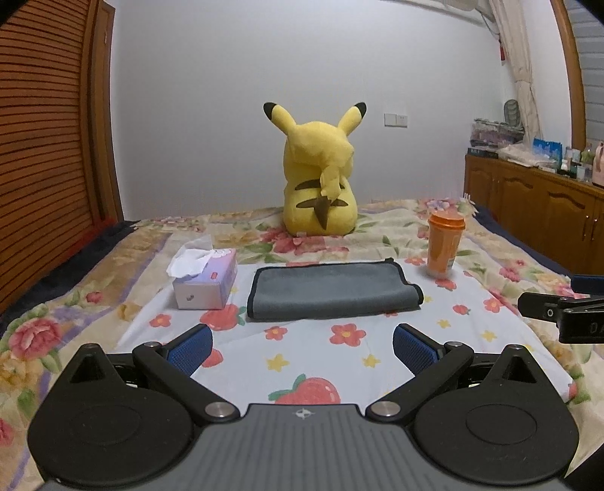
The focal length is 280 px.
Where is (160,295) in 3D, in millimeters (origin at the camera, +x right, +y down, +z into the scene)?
(-296, 68, 520)

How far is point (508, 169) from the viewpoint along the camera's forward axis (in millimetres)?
1342

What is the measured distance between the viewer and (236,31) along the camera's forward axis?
134.1cm

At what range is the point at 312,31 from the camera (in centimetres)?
138.8

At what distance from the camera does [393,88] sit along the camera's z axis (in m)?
1.59

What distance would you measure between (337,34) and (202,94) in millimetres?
989

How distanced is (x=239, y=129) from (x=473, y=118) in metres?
1.74

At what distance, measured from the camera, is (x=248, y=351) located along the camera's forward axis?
38.5 centimetres

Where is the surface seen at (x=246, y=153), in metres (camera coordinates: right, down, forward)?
(-0.385, -0.704, 1.715)

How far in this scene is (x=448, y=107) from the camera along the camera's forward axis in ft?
5.37

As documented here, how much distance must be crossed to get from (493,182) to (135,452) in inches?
80.78

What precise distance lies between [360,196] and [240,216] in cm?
107.6

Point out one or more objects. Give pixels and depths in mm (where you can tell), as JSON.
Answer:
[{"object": "slatted wooden panel", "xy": [45, 151]}, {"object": "orange lidded cup", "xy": [444, 246], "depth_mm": 537}, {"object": "yellow plush toy", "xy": [321, 181], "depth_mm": 794}, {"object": "wooden cabinet", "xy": [536, 212], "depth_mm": 1156}, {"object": "tissue box", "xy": [206, 281], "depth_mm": 465}, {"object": "flowered sheet", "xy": [313, 355], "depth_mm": 378}]

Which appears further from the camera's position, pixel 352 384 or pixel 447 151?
pixel 447 151

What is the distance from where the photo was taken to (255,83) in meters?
1.52

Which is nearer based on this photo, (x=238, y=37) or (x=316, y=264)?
(x=316, y=264)

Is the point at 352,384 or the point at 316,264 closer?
the point at 352,384

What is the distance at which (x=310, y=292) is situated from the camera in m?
0.51
